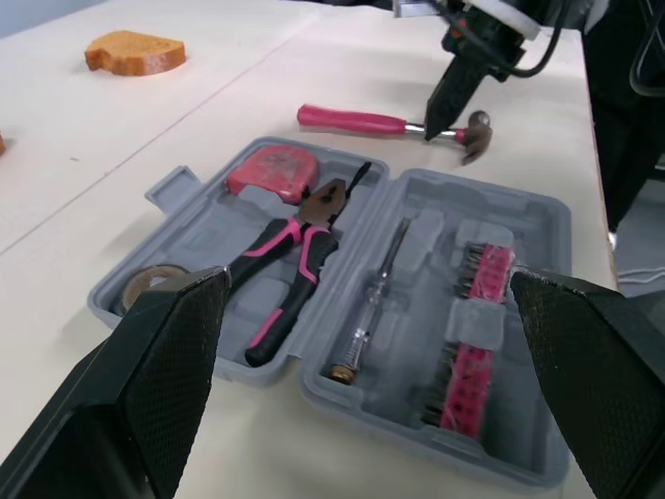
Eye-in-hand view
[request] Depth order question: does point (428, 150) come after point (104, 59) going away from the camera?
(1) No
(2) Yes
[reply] (1) No
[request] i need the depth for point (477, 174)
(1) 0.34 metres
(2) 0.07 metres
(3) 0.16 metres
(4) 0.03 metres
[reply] (1) 0.34 metres
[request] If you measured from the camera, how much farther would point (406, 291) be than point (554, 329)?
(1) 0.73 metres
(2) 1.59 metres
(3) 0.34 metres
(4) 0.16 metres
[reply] (4) 0.16 metres
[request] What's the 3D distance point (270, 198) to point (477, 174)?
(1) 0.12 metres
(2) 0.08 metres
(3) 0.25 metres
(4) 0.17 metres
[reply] (4) 0.17 metres
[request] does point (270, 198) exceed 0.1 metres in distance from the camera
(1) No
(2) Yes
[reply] (2) Yes
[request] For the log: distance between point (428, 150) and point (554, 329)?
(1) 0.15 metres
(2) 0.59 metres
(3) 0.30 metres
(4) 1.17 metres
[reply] (3) 0.30 metres
